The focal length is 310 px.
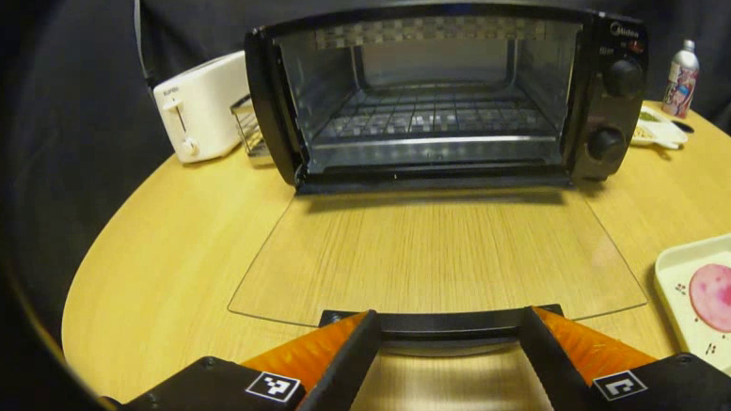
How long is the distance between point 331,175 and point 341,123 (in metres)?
0.080

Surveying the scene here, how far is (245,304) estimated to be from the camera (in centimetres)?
22.5

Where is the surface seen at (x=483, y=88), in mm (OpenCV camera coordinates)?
(154, -184, 362)

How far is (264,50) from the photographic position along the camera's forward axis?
0.210 metres

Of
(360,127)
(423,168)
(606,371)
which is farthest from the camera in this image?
(360,127)

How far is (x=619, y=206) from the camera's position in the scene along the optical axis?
0.208 m

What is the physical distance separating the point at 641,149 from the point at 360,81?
1.360 feet

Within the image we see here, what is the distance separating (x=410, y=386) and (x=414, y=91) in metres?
0.392

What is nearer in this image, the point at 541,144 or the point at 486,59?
the point at 541,144

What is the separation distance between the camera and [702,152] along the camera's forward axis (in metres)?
0.224

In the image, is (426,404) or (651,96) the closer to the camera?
(426,404)

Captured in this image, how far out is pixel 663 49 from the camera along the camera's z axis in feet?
1.142

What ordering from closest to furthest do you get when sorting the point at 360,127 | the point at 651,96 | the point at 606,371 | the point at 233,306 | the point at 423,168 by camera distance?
the point at 606,371 → the point at 233,306 → the point at 423,168 → the point at 360,127 → the point at 651,96

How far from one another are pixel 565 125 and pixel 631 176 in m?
0.135

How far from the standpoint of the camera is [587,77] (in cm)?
16.1

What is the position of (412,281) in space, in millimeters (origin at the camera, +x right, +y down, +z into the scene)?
(32, 63, 211)

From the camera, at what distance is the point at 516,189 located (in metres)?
0.264

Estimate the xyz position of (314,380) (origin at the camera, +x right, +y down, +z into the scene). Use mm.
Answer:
(-24, 70, 91)

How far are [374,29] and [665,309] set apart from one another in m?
0.321

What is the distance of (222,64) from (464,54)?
0.370 m

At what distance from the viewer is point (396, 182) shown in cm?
27.5

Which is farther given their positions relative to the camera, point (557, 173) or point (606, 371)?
point (557, 173)

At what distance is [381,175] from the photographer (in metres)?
0.279
